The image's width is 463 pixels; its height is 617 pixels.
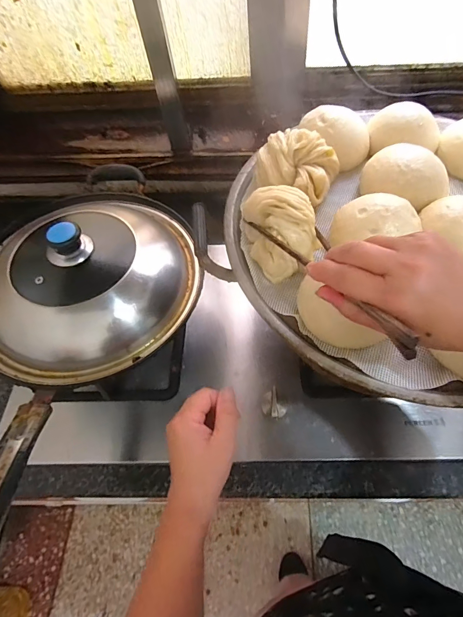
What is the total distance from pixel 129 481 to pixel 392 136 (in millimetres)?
567

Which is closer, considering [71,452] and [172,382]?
[172,382]

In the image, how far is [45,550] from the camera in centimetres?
116.4

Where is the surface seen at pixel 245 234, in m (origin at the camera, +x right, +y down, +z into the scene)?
(0.016, -0.081, 0.384)

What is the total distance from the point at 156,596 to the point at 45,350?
0.315 metres

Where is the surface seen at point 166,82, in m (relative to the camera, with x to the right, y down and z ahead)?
(-0.103, -0.365, 0.572)

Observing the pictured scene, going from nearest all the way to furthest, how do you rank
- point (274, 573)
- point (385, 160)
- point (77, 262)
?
point (385, 160) < point (77, 262) < point (274, 573)

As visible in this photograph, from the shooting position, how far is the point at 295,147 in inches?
15.58

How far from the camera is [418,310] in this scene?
0.200m

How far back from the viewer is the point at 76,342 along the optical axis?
0.506 m

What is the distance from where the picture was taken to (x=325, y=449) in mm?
514

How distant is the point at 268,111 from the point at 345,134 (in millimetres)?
338

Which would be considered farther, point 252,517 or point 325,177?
point 252,517

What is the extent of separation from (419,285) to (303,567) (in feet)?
3.840

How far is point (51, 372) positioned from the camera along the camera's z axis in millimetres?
464

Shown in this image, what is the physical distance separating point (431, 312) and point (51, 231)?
1.397 ft

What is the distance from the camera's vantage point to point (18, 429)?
39.2 cm

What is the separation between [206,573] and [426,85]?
1377mm

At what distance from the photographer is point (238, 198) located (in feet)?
1.391

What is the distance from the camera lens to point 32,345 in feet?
1.600

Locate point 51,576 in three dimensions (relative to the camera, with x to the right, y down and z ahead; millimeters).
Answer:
(-519, 777, 1135)

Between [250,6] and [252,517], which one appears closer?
[250,6]

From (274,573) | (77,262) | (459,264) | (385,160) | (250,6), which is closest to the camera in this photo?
(459,264)
